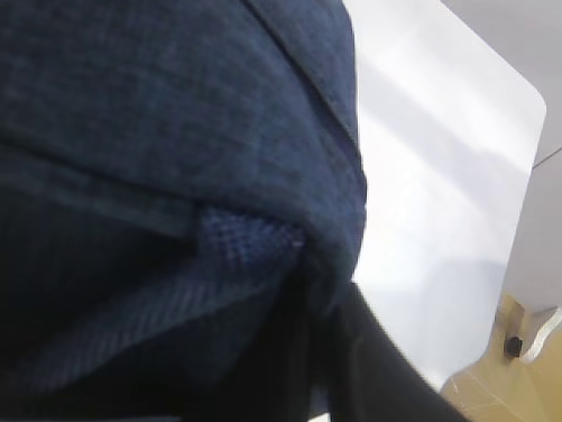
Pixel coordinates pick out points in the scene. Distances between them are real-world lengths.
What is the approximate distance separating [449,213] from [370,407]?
36.8 centimetres

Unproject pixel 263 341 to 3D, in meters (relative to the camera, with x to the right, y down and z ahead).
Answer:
(-0.003, 0.021, 0.093)

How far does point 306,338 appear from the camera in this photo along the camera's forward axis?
9.6cm

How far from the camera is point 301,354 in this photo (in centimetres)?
9.0

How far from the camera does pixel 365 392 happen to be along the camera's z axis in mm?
78

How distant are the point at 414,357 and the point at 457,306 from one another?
6.1 cm

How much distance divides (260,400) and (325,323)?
30mm

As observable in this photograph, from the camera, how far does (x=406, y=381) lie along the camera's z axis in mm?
81

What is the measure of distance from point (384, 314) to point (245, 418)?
281 mm

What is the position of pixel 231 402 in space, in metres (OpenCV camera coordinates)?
(-0.007, 0.025, 0.076)

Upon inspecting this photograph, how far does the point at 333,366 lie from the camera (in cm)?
9.7

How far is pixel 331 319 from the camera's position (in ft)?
0.332

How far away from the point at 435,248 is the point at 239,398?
34.0 centimetres

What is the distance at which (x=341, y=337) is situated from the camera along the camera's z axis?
0.094m

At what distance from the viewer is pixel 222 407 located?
75 millimetres

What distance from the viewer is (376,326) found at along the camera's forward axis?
0.320 ft

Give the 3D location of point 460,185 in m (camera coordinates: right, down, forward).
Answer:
(0.147, -0.021, 0.447)
